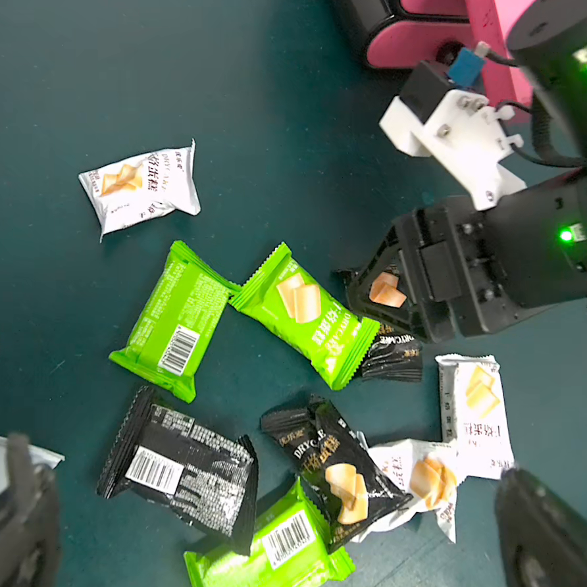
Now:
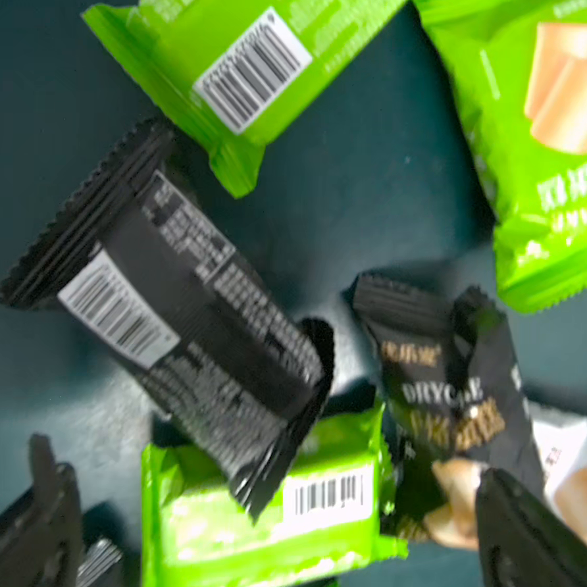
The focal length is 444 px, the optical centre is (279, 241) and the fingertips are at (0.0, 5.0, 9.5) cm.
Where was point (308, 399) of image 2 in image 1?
[249, 473]
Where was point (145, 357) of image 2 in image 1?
[170, 487]
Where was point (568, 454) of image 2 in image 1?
[406, 459]
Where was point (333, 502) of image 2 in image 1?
[294, 543]
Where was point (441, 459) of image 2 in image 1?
[322, 474]
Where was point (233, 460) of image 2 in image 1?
[226, 521]
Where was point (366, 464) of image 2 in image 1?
[300, 510]
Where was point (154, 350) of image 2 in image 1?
[174, 480]
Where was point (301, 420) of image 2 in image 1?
[250, 488]
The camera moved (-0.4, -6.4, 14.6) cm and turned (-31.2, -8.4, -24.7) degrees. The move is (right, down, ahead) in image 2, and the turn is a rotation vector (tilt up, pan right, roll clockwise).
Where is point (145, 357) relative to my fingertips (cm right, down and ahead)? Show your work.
In image 1: (170, 487)
Lens distortion: small, but non-square pixels can throw off triangulation
Estimated depth ≈ 9.7 cm
Right of the camera ≈ -3.0 cm
Down from the camera ≈ 2.4 cm
Offset = (right, down, depth) − fingertips = (-3.0, 2.4, 9.7) − (0.0, 5.0, 9.5) = (-3.0, -2.6, 0.2) cm
Between the fingers? no
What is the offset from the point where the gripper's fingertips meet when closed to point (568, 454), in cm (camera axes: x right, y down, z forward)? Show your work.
In image 1: (406, 459)
Lens distortion: small
With the camera's turn undone = (406, 459) rotated by (31.2, 8.4, 24.7) degrees = (412, 254)
Parallax in y = 254 − 454 = -200 px
Pixels from centre = 254 − 241 = 13 px
Depth = (focal length × move down − pixels from centre × move ahead) ÷ parallax = (444 × (-6.4) − 13 × 14.6) ÷ (-200) = (-2841.6 − 189.8) ÷ (-200) = -3031.4 ÷ (-200) = 15.2 cm
Right of the camera ≈ 9.9 cm
Down from the camera ≈ 6.8 cm
Offset = (right, down, depth) − fingertips = (9.9, 6.8, 15.2) − (0.0, 5.0, 9.5) = (9.9, 1.8, 5.7) cm
Between the fingers? no
